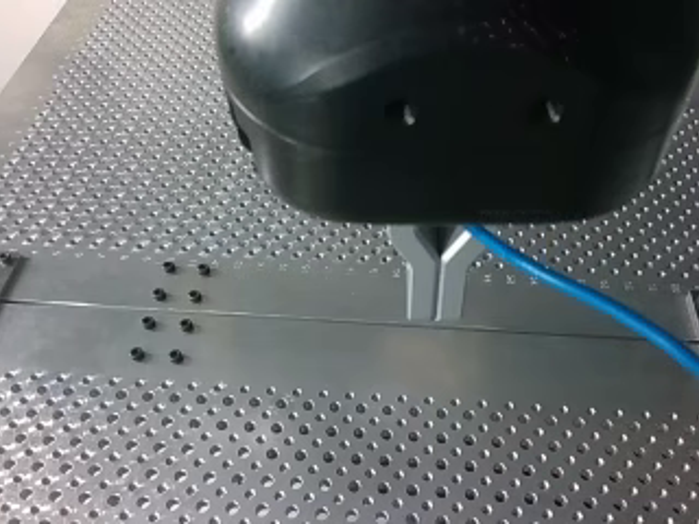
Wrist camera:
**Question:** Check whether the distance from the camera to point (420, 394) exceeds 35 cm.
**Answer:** yes

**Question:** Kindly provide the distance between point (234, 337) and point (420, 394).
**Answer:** about 15.6 cm

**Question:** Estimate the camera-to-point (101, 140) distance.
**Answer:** about 70.6 cm

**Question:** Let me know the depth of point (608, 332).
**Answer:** about 52.9 cm

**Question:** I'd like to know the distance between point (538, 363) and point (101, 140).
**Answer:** about 49.2 cm

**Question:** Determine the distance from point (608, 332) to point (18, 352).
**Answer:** about 46.8 cm

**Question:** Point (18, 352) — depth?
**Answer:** about 53.3 cm

